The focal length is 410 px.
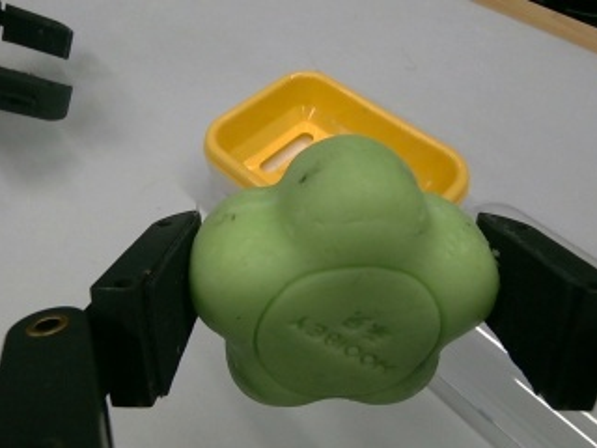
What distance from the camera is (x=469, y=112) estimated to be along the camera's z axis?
285 millimetres

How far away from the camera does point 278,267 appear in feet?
0.23

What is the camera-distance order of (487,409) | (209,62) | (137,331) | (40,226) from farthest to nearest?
(209,62) > (40,226) > (487,409) > (137,331)

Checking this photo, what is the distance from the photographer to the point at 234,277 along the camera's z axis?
0.07 meters

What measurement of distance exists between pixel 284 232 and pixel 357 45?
300 mm

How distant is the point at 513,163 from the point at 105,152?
26.3 cm

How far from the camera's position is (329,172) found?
7.0cm

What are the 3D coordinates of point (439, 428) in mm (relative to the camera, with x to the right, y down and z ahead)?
(61, 88, 173)

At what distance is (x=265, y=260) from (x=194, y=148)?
210 millimetres

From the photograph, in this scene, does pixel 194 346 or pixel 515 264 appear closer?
pixel 515 264

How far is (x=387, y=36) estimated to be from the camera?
0.34 meters

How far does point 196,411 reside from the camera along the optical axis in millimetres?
177

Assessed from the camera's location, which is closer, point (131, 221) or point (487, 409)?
point (487, 409)

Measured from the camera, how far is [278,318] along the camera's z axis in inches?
2.90

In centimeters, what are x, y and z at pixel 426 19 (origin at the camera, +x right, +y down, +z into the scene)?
(11.2, -17.8, 35.1)

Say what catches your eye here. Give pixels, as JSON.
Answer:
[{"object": "clear plastic lid", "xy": [512, 392]}]

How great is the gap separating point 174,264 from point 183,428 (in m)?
0.13

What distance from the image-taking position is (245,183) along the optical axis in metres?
0.21
